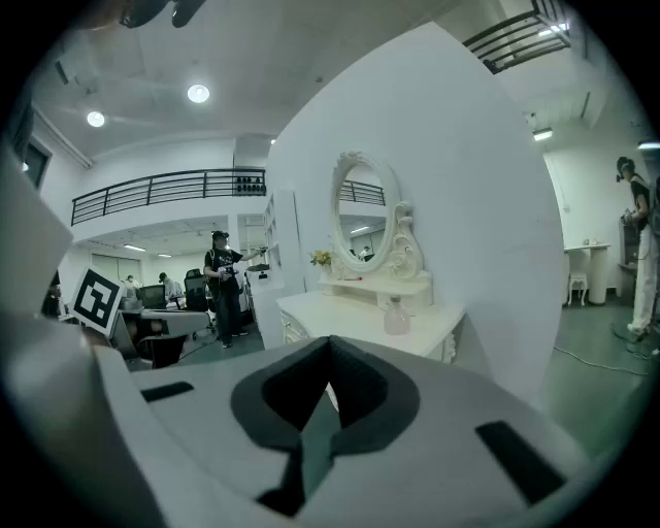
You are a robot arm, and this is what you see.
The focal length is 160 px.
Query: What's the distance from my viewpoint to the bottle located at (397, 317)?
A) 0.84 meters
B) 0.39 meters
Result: B
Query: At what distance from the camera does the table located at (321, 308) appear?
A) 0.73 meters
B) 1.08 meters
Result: A
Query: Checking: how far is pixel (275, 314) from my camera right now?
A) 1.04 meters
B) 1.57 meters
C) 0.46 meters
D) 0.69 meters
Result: B
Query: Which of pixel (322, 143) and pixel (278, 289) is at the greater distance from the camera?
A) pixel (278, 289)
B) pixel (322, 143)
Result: A
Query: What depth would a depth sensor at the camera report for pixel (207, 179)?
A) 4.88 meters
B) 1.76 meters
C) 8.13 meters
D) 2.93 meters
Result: D
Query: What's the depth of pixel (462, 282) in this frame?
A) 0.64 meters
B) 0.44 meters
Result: B
